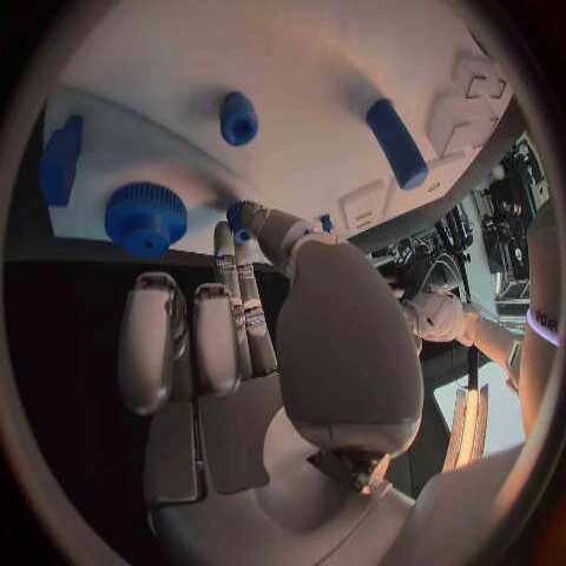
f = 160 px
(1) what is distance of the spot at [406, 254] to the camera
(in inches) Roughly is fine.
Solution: 45
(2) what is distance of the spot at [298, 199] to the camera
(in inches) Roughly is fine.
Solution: 5
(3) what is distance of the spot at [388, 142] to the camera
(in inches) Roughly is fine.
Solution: 2
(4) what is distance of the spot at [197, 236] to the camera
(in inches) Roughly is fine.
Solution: 6
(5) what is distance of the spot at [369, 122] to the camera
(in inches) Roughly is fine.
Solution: 2
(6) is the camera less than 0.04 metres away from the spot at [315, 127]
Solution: No.
